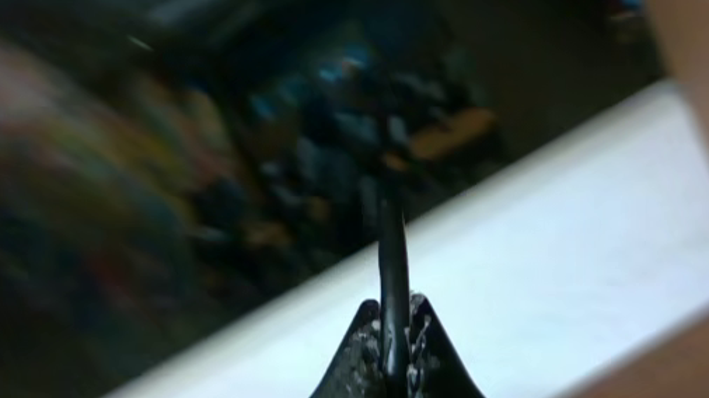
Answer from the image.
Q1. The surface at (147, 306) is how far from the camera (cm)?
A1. Roughly 101.5 centimetres

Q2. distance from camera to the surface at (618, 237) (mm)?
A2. Roughly 707 millimetres

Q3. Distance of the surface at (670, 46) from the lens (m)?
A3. Roughly 0.626 metres

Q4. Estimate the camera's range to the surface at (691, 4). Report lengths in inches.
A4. Roughly 22.1 inches

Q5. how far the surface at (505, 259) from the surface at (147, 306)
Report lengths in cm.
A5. Roughly 75.9 centimetres

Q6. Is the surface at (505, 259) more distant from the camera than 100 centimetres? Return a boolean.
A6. False

